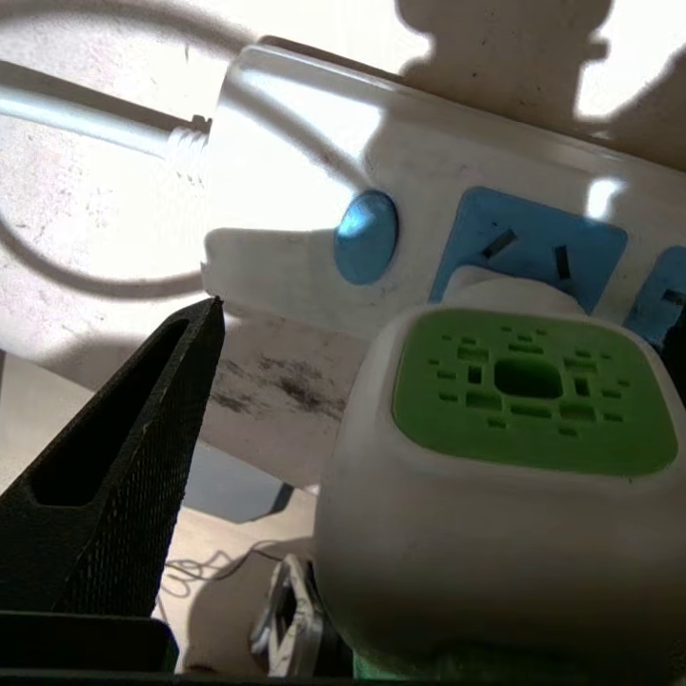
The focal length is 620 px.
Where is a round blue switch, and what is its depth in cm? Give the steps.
Pixel: (365, 237)
Opposite edges: (365, 191), (365, 284)
Span in the image = 284 - 191 = 93 px
Real span ≈ 2.0 cm
Depth = focal length × real span / span in the image = 620 × 2.0 / 93 = 13.3 cm
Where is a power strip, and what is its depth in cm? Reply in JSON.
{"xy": [643, 239], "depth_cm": 12.6}
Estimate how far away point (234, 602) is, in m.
1.382
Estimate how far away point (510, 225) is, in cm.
12.7
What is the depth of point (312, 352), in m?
0.178
